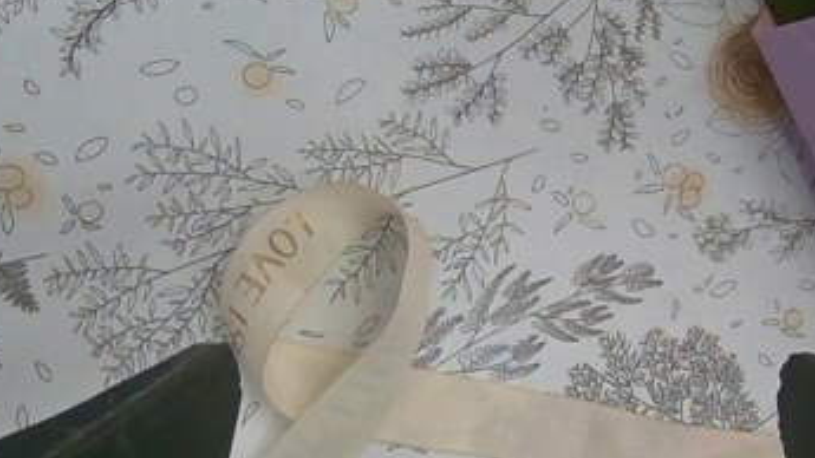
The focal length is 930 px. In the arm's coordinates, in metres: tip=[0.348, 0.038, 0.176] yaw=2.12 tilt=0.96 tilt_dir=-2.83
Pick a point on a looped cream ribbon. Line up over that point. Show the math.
Looped cream ribbon: pixel (346, 402)
Where the gripper would land: (370, 339)
Offset right in the picture: about -0.005 m
Offset up in the picture: about -0.019 m
Picture right, in the arm's axes = (cos(yaw), sin(yaw)) = (cos(2.12), sin(2.12)) = (-0.522, 0.853)
Picture up, in the arm's axes = (-sin(yaw), cos(yaw)) = (-0.853, -0.522)
Move = offset right * picture right + offset up * picture up = -0.005 * (-0.522, 0.853) + (-0.019) * (-0.853, -0.522) = (0.019, 0.006) m
Goal = tip + move = (0.348, 0.038) + (0.019, 0.006) = (0.367, 0.044) m
Distance to move = sqrt(0.019^2 + 0.006^2) = 0.01992 m
Lined up before moving (within 0.02 m)? 0.01992 < 0.02, so yes
